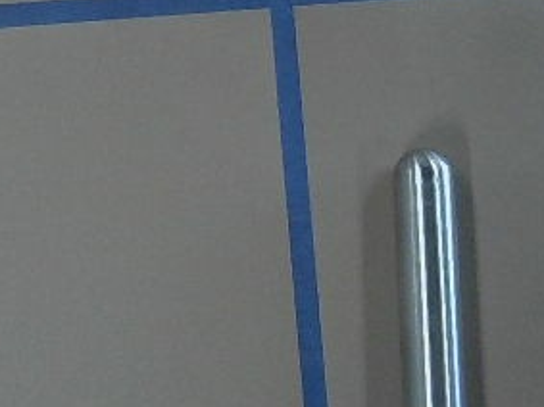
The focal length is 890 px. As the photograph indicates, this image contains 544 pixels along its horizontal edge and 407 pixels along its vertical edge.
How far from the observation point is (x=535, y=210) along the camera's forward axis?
14.95 inches

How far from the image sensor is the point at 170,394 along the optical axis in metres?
0.37

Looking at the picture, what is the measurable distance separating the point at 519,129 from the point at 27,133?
0.20 meters

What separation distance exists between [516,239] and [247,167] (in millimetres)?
117

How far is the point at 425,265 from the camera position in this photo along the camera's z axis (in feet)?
1.20

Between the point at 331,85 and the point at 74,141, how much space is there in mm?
109

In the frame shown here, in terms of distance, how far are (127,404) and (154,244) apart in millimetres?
66

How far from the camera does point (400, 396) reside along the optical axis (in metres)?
0.38

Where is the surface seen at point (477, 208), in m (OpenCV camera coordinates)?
(0.086, 0.002, 0.378)

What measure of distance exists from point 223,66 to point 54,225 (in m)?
0.10

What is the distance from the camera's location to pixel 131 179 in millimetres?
369

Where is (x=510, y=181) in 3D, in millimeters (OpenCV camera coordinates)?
(100, -10, 379)

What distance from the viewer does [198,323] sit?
1.223 ft

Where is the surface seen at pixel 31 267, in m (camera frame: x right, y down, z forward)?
(-0.099, 0.026, 0.367)

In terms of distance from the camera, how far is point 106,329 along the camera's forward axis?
1.215ft

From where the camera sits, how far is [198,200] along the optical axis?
371mm

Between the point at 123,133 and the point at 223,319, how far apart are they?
0.09 metres

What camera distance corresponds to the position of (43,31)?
364mm
